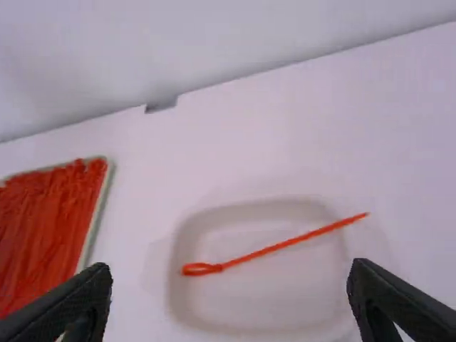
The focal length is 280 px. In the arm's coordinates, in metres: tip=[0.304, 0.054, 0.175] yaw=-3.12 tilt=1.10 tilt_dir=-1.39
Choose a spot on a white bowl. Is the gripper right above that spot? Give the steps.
White bowl: pixel (186, 303)
Going straight down, the gripper lands at: (297, 336)
Gap right in the image ≈ -0.112 m
Gap up in the image ≈ 0.034 m
Image right, in the arm's axes = (cos(yaw), sin(yaw)) = (cos(-3.12), sin(-3.12)) = (-1.000, -0.022)
Image up, in the arm's axes = (-sin(yaw), cos(yaw)) = (0.022, -1.000)
Move = gap right × image right + gap up × image up = -0.112 × (-1.000, -0.022) + 0.034 × (0.022, -1.000) = (0.113, -0.032) m
Target = tip + move = (0.304, 0.054) + (0.113, -0.032) = (0.417, 0.022) m
Distance to move = √(0.113² + (-0.032)²) = 0.117 m
Lined up (within 0.02 m)? 0.117 ≥ 0.02, so no
